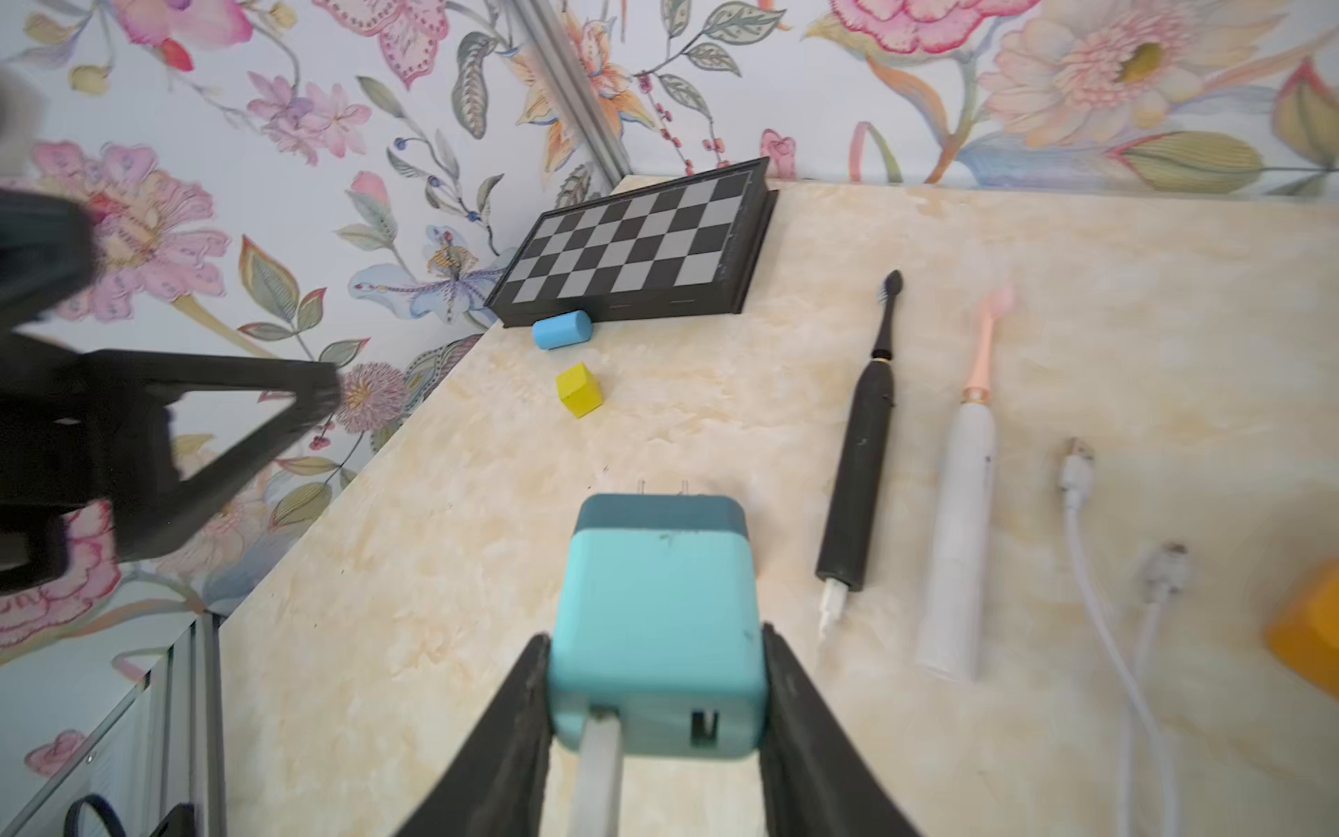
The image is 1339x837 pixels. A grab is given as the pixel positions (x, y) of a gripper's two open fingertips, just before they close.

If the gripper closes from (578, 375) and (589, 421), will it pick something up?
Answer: Yes

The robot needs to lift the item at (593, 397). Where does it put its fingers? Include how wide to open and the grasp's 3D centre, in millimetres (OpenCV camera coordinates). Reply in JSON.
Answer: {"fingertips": [[561, 409], [610, 382]], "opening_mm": 52, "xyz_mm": [-62, -5, 422]}

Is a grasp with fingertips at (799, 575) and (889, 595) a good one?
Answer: No

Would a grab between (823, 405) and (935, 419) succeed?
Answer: Yes

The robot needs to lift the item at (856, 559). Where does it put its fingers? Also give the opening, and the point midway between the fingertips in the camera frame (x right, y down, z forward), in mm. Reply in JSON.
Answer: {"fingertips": [[834, 418], [914, 426]], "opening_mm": 46, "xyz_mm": [136, 12, 291]}

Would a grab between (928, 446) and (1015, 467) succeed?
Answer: Yes

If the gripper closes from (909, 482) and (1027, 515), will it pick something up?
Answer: Yes

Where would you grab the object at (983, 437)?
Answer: [[921, 455], [1021, 469]]

